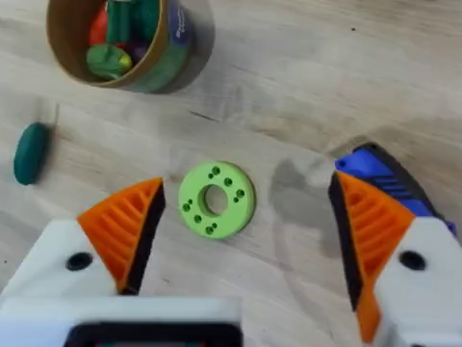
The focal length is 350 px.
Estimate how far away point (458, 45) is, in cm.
33.9
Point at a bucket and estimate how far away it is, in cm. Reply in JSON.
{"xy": [71, 13], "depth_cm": 38.8}
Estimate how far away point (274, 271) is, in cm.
40.1
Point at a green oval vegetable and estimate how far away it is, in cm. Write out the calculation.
Position in the image: (31, 153)
Edges: (23, 184), (38, 123)
Span in the image = √((38 - 23)² + (184 - 123)²) = 63 px
Real span ≈ 8.9 cm
Distance = focal length × real span / span in the image = 350 × 8.9 / 63 = 49.4 cm
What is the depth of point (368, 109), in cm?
36.6
